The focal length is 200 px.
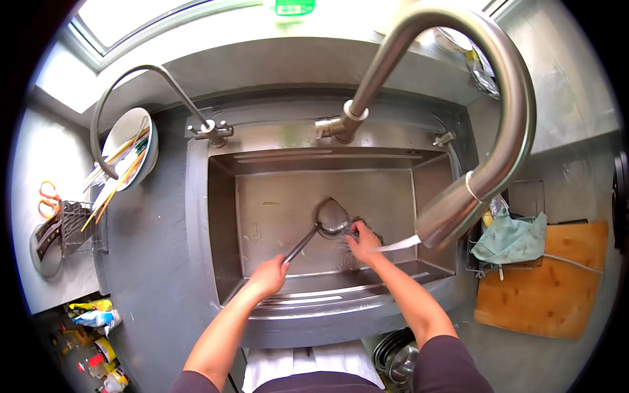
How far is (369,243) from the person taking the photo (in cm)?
50.9

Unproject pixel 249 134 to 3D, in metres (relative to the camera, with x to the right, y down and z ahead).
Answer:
(-0.176, -0.169, 0.454)

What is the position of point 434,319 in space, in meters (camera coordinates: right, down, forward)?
(0.203, 0.209, 0.278)

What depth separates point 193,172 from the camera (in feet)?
1.281

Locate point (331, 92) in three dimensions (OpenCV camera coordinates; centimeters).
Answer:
(2.2, -26.3, 42.4)

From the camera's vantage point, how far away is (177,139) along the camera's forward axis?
1.282 ft

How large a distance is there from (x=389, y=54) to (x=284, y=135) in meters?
0.330

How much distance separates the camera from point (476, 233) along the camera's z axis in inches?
16.02

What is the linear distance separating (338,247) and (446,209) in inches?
19.94

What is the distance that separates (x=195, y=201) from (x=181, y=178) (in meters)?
0.072

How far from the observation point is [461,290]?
46.5 centimetres

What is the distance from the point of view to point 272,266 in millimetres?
411

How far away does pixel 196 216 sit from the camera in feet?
1.268

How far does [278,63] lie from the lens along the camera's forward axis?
32.5cm

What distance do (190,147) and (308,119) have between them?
293 millimetres

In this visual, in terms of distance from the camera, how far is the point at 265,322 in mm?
403

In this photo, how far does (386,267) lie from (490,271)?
1.169 ft
